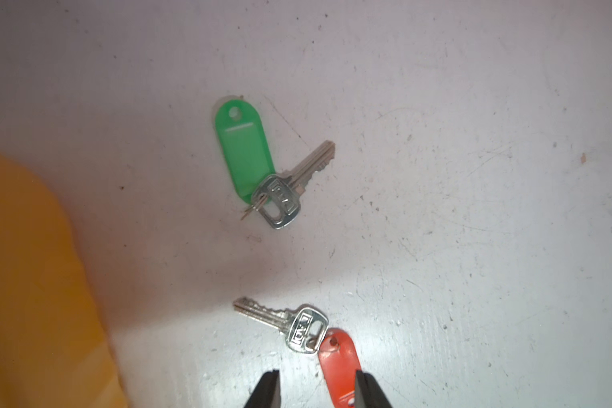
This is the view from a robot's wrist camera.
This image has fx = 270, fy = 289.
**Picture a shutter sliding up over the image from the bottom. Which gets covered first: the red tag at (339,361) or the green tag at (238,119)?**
The red tag.

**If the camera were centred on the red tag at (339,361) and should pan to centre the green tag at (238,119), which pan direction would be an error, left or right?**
Right.

